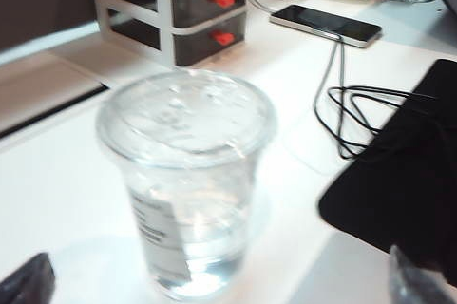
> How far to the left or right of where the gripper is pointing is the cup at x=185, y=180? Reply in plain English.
Approximately 2.7 centimetres to the left.
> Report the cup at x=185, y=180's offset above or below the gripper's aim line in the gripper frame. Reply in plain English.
It's 5.5 centimetres down.
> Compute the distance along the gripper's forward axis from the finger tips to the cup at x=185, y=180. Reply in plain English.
Approximately 9.4 centimetres.
